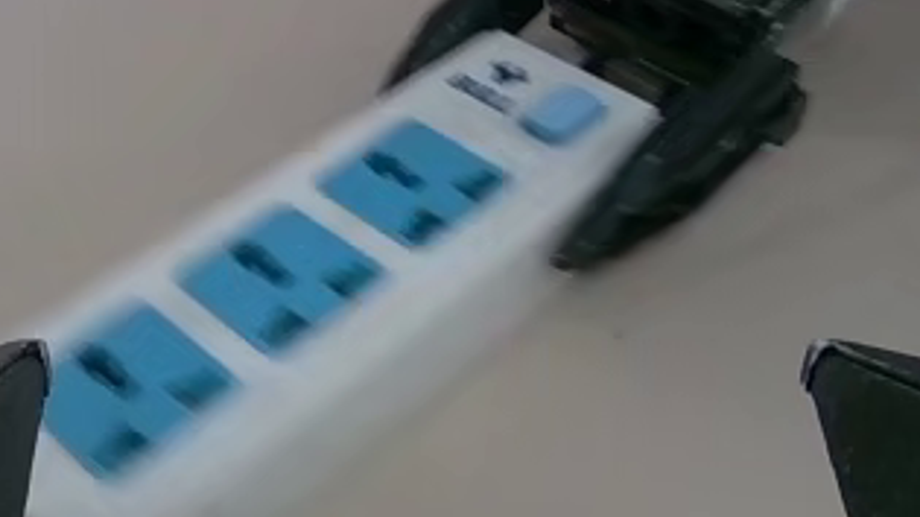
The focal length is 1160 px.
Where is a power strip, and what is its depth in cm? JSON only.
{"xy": [261, 349], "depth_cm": 24.2}
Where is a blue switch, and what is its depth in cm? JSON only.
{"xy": [565, 109], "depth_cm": 28.4}
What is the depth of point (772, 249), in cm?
29.9
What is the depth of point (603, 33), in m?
0.308
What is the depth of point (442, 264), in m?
0.257
